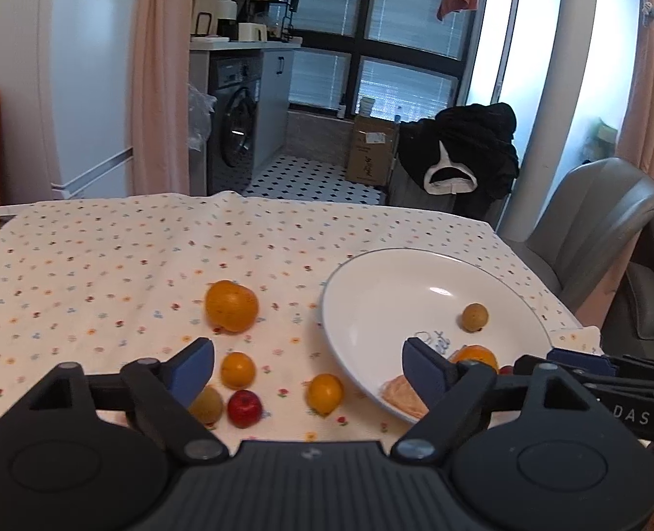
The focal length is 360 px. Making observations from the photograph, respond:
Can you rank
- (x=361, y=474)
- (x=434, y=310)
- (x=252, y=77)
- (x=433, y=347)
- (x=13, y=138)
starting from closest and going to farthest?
1. (x=361, y=474)
2. (x=433, y=347)
3. (x=434, y=310)
4. (x=13, y=138)
5. (x=252, y=77)

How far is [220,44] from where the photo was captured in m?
1.307

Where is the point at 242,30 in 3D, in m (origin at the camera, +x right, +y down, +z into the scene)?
(-0.437, -1.244, 1.590)

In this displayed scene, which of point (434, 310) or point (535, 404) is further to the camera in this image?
point (434, 310)

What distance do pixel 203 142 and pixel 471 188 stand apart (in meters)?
1.087

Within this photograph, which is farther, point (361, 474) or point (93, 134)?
point (93, 134)

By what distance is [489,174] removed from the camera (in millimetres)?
1090

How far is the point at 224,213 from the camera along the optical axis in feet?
1.465

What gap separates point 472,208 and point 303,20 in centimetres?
215.1

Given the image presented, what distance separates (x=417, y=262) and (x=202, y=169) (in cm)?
144.3

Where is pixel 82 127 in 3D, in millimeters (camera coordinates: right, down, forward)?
(-650, -368, 753)

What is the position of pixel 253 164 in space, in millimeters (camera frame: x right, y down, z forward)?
(-465, -639, 2211)

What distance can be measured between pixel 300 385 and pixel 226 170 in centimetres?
172.4

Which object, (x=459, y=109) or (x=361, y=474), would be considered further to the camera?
(x=459, y=109)

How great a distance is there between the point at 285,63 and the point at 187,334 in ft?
8.016

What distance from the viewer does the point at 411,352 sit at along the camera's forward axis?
12.8 centimetres

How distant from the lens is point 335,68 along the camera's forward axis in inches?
98.53

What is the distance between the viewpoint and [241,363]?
238 mm

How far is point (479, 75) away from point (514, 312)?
2.301 meters

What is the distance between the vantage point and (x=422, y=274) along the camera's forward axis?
357 millimetres

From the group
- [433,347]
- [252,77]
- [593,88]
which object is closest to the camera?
[433,347]

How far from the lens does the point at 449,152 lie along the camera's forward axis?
1122mm

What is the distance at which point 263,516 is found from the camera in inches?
1.73
